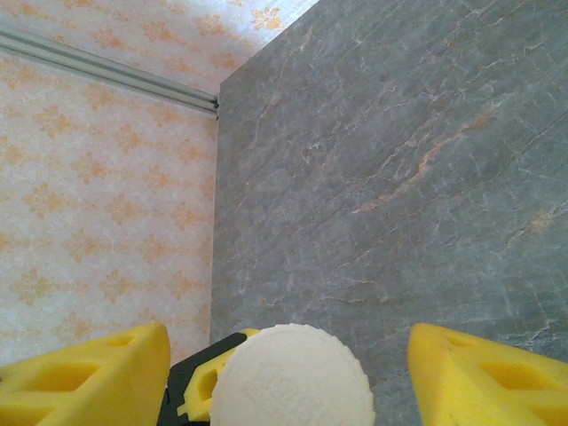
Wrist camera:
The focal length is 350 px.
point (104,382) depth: 63 millimeters.
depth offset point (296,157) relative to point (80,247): -109 millimeters.
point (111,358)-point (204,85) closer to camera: Point (111,358).
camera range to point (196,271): 739 millimeters.
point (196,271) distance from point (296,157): 377 millimeters.
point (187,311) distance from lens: 716 millimeters.
